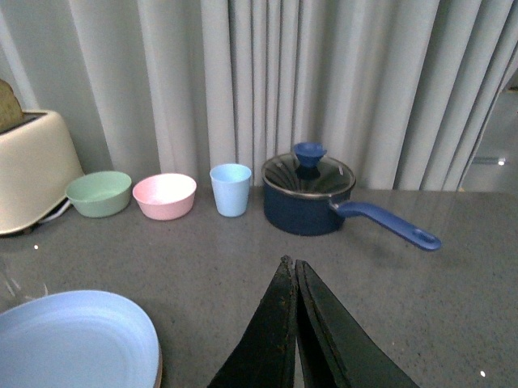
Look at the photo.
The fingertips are 10.9 inches off the table.
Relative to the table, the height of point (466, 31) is 12.6 inches.
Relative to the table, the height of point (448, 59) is 10.8 inches.
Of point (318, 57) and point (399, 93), point (399, 93) is lower.
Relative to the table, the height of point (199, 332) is 0.0 inches.
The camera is 13.7 inches above the table.
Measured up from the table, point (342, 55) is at 10.8 inches.
